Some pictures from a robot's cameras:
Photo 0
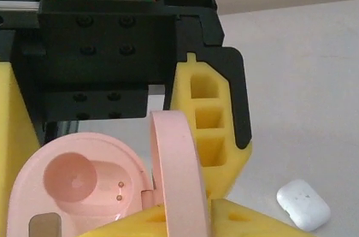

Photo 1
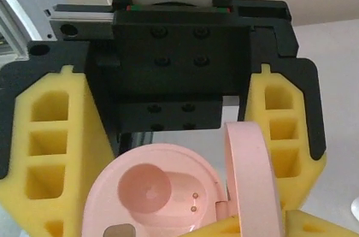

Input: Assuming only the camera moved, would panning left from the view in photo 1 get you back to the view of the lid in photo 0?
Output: no
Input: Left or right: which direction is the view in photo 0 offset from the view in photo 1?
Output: right
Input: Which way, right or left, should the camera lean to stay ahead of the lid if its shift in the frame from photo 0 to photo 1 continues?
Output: right
